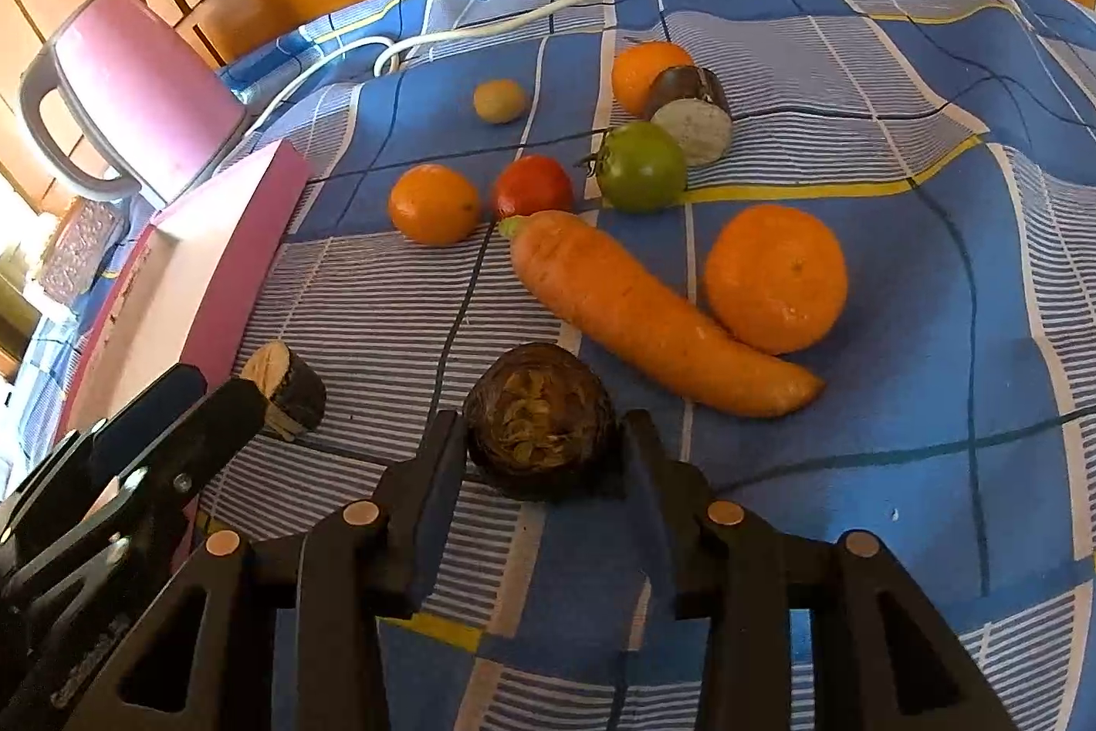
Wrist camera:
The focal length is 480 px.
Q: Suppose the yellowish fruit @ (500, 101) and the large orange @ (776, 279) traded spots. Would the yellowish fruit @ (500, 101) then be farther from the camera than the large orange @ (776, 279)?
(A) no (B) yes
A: A
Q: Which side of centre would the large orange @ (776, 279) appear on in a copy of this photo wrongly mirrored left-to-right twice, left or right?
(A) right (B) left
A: A
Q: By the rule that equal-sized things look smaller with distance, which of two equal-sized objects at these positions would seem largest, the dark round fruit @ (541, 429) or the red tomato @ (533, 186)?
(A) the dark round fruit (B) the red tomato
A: A
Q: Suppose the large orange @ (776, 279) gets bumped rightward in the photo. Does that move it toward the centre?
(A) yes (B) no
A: B
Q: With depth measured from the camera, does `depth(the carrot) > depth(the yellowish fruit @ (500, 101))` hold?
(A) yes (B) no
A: B
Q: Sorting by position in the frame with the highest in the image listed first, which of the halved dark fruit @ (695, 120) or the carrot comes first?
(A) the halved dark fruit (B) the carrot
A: A
